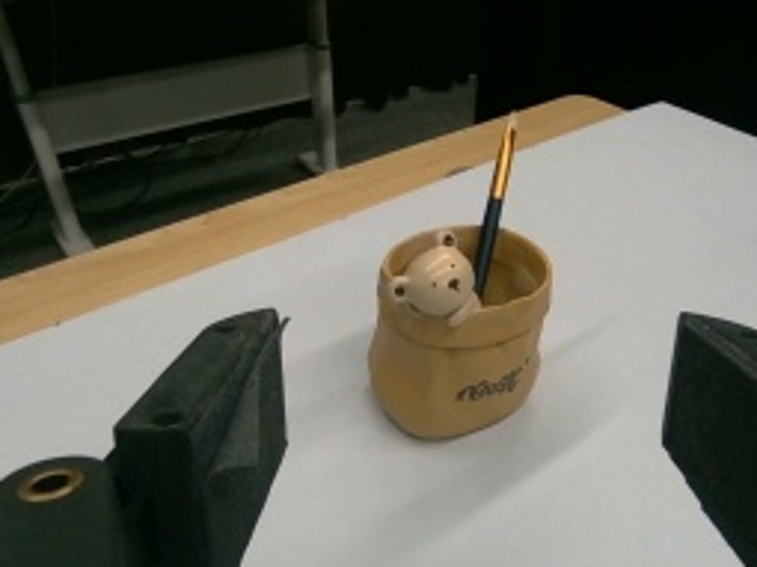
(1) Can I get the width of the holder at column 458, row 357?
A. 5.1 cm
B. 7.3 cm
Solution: B. 7.3 cm
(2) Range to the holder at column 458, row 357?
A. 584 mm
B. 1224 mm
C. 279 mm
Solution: C. 279 mm
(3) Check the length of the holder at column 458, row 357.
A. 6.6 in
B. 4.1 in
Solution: B. 4.1 in
